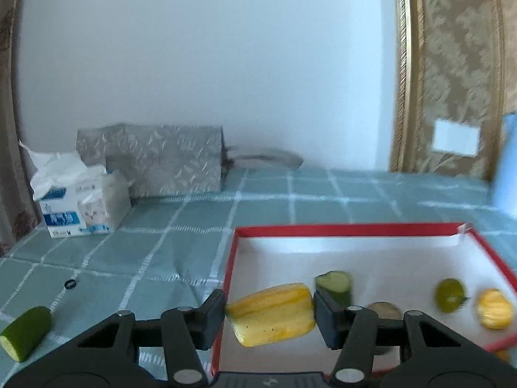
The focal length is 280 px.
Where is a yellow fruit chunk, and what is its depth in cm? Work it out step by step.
Location: (272, 315)
Edges: (231, 325), (313, 305)
Apparent span = sqrt((313 - 231)^2 + (325 - 305)^2) = 84 px
True span: about 4.1 cm
Distance = focal length * true span / apparent span = 280 * 4.1 / 84 = 13.7 cm
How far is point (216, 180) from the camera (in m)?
0.47
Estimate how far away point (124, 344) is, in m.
0.07
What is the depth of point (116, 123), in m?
0.69
